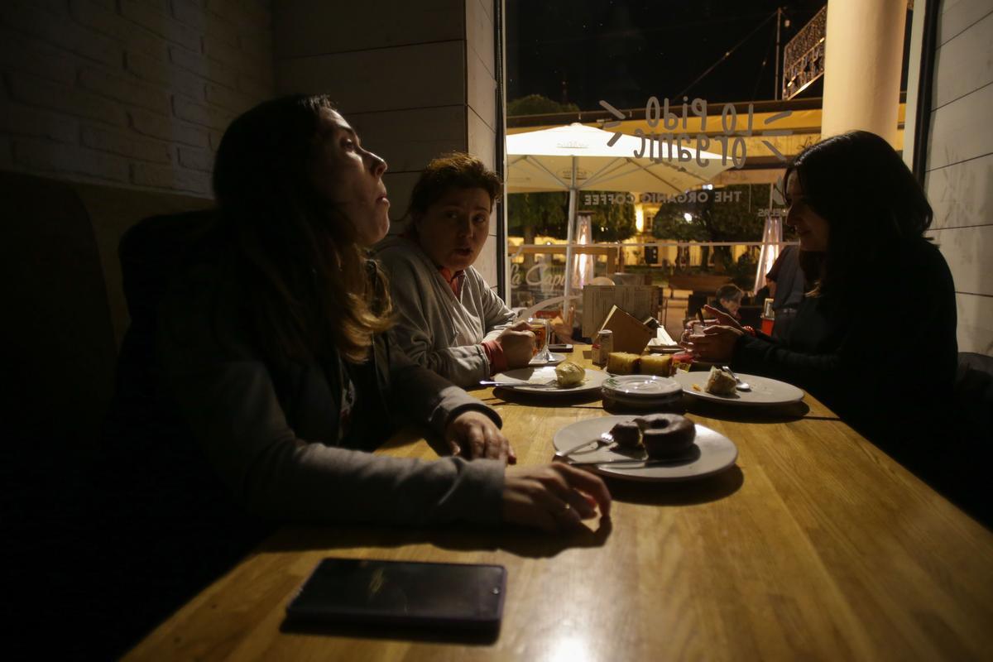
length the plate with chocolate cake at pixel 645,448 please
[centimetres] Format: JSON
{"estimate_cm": 22.8}

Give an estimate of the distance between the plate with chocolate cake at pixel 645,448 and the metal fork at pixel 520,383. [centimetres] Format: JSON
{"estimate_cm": 40.3}

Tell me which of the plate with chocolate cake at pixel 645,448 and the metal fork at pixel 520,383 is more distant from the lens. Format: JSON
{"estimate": "metal fork"}

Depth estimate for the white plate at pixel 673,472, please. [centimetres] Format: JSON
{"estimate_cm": 73.7}

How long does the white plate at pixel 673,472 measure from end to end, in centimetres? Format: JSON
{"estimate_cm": 22.4}

